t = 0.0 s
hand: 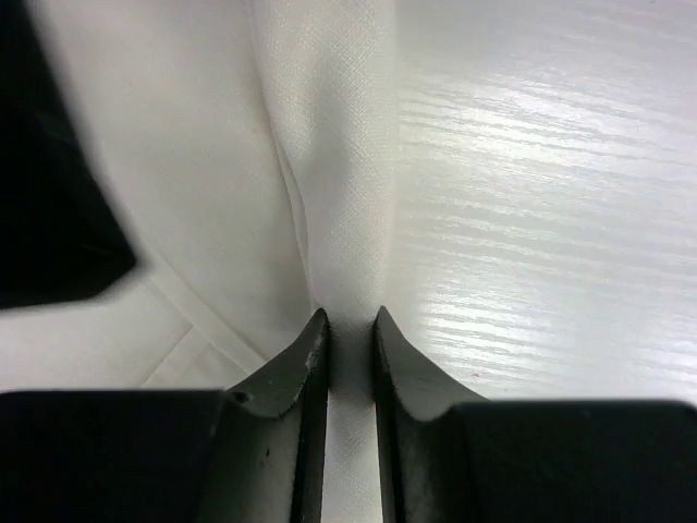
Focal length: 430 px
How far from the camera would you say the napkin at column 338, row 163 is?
Somewhere near 13.5cm.
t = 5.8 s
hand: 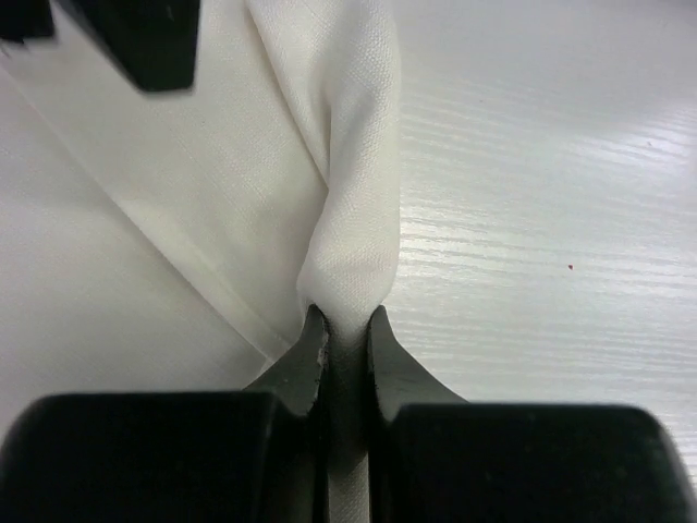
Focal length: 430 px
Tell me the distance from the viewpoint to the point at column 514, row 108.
Around 17.8cm.
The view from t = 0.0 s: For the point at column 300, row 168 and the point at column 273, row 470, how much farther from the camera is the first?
Something like 7.9cm.
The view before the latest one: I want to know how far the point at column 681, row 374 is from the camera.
The point at column 681, row 374 sits about 15.6cm away.
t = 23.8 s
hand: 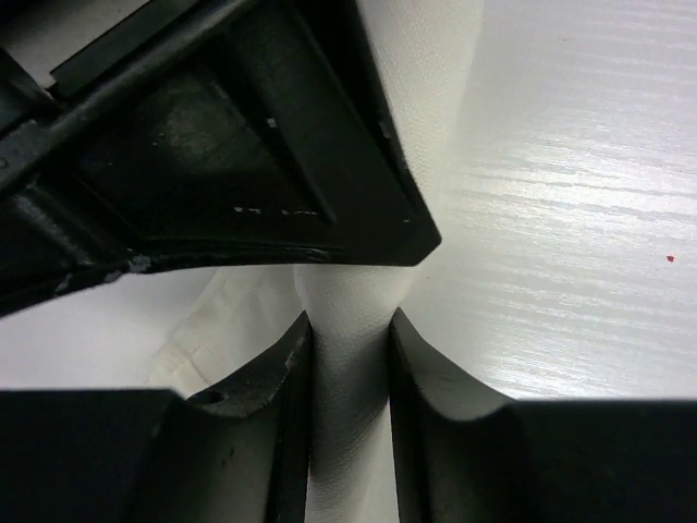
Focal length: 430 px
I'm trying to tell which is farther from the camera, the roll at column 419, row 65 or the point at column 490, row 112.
I'd go with the point at column 490, row 112.
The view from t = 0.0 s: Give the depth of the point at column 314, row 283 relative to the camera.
Close to 14.1cm.
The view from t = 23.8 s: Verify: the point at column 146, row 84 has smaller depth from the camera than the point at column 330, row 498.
yep
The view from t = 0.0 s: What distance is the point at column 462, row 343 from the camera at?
Somewhere near 15.5cm.
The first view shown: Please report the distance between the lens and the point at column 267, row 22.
I'd estimate 12.2cm.
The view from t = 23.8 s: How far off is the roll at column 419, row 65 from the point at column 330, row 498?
Close to 13.6cm.
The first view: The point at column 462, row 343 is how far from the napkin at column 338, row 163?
I get 7.8cm.
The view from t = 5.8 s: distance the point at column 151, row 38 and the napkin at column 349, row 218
My estimate is 8.3cm.
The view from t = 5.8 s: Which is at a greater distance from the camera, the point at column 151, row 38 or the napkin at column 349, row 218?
Farther: the napkin at column 349, row 218
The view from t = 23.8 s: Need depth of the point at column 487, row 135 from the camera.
That's 14.4cm.
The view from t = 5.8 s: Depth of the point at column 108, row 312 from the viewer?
Approximately 14.2cm.
